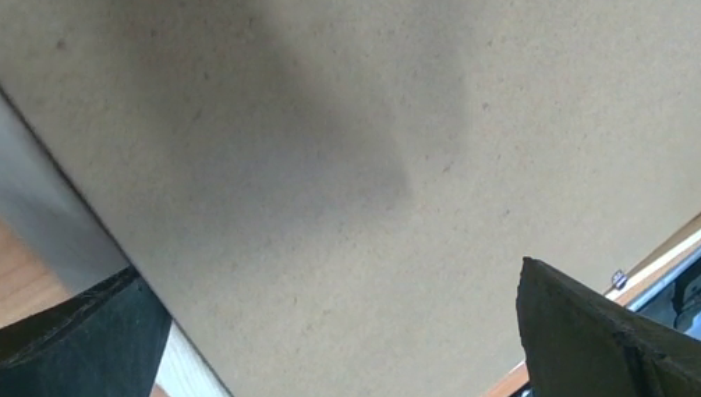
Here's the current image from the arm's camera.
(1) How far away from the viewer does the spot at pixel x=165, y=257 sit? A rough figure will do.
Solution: 0.16 metres
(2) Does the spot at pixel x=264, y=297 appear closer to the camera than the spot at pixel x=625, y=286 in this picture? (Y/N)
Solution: Y
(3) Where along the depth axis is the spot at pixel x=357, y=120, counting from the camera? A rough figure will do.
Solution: 0.17 metres
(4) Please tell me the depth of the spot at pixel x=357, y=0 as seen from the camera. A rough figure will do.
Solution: 0.15 metres
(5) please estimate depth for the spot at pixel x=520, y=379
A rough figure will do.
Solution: 0.41 metres
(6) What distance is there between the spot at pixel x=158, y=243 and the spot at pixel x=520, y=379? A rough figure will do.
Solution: 0.32 metres
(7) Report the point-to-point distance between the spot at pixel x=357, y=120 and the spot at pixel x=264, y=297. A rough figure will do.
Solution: 0.06 metres
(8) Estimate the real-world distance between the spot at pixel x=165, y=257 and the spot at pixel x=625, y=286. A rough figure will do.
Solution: 0.31 metres
